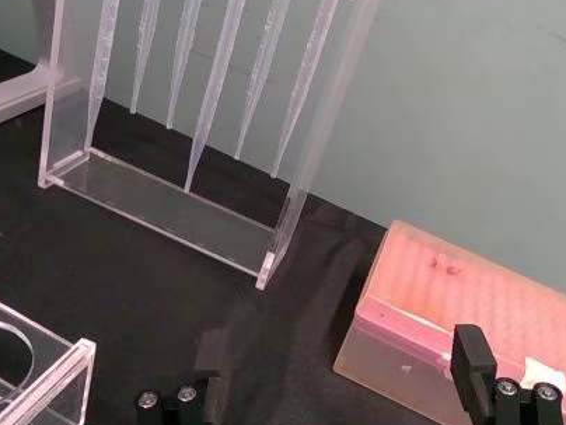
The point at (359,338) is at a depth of 27.2 cm.
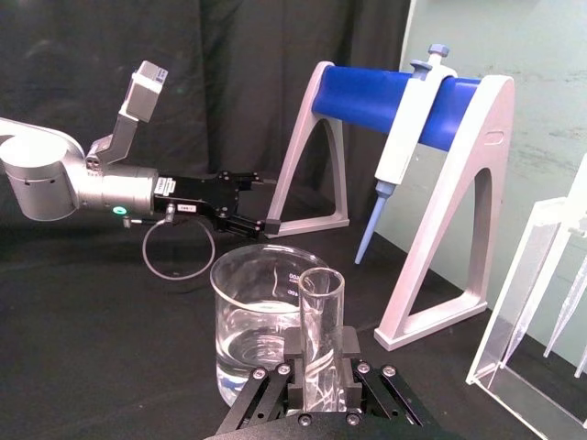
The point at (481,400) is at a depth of 34.0 cm.
